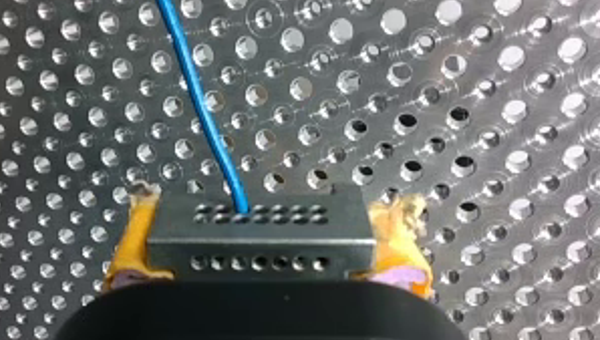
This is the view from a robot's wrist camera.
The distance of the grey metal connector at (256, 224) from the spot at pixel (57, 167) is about 0.21 m.
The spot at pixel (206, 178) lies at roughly 0.28 m from the camera.
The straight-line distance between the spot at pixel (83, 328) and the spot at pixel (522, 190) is 0.20 m.
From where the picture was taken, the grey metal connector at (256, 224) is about 0.12 m away.
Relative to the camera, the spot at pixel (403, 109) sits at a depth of 0.25 m.
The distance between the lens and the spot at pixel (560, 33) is 0.22 m.
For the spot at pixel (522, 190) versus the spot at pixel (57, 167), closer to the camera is the spot at pixel (522, 190).
